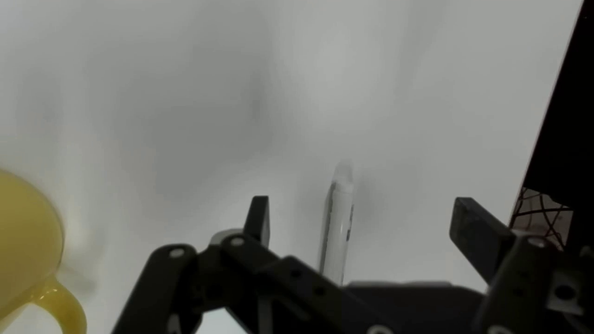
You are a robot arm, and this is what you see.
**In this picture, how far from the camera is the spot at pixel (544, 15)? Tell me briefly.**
Close to 23.3 centimetres.

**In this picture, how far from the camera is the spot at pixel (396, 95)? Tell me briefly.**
Close to 22.7 centimetres.

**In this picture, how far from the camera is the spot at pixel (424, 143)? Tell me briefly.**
Close to 23.8 centimetres.

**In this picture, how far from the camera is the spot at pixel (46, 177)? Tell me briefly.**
Close to 20.2 centimetres.

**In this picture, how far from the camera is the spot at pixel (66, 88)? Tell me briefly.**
Close to 19.3 centimetres.

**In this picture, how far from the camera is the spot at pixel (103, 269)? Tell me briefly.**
Close to 21.9 centimetres.

